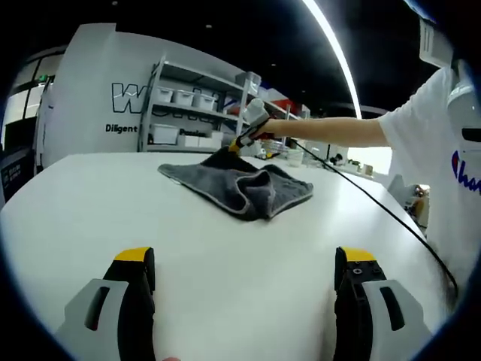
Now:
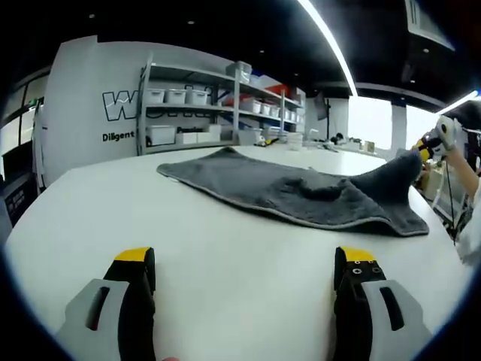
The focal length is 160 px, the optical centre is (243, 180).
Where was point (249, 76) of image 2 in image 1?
[257, 87]
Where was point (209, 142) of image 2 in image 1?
[210, 148]
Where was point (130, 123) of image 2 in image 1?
[134, 118]
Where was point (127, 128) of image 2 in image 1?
[131, 122]
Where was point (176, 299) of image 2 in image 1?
[178, 300]
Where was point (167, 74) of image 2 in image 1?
[178, 74]
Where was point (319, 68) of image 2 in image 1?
[327, 88]
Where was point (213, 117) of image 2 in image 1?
[216, 124]
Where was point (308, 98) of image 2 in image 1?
[312, 116]
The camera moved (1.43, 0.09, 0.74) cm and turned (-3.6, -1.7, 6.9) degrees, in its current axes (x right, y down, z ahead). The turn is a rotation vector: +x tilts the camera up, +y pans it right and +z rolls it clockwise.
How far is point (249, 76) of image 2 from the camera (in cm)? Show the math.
Match in image 1: (257, 87)
Lens distortion: too large to triangulate
Estimated depth ≈ 261.7 cm
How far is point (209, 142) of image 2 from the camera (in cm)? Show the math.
Match in image 1: (210, 148)
Lens distortion: small
With the camera's turn undone = (210, 148) rotated by (3.6, 1.7, -6.9) degrees = (210, 142)
Parallax in x = 210 - 209 = 1 px, too small to triangulate
Estimated depth ≈ 237.8 cm
